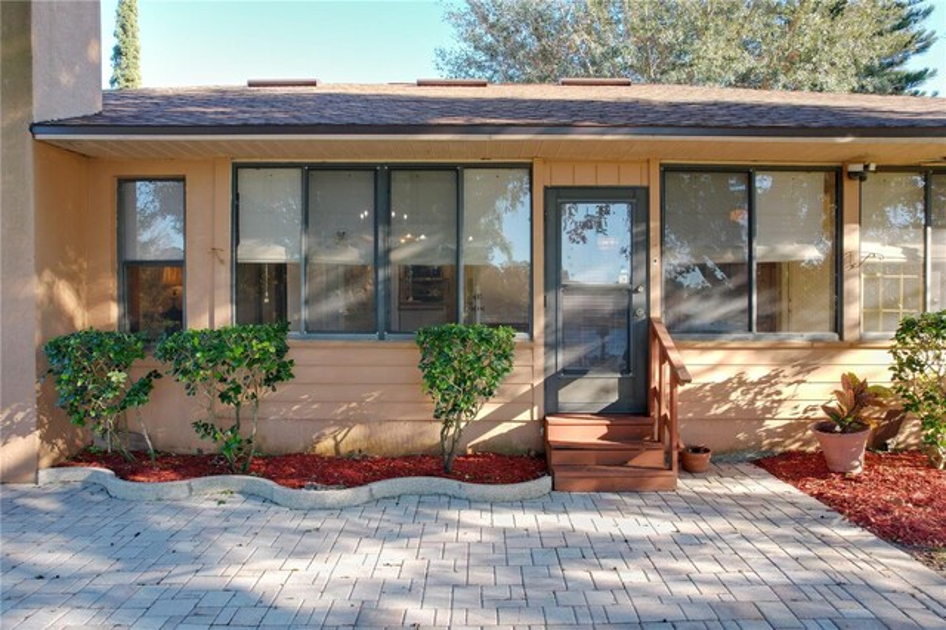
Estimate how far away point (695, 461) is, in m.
5.133
